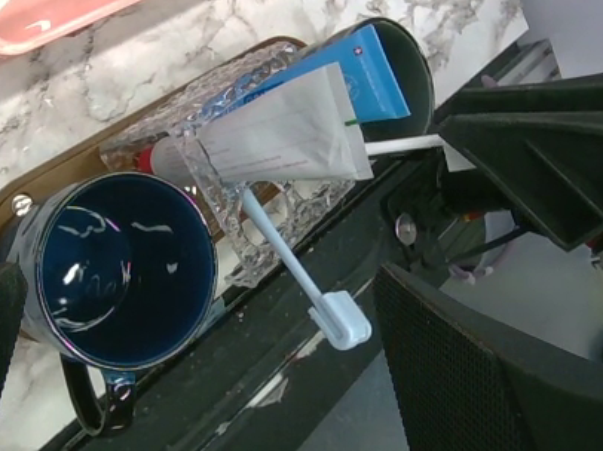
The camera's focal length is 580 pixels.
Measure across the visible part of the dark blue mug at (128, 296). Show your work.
True size ≈ 8.8 cm
Edges: (64, 190), (166, 359)
Size in the image = √((166 - 64)² + (359 - 190)²) = 197 px
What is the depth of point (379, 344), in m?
0.520
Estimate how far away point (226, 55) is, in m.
0.441
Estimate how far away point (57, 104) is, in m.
0.360
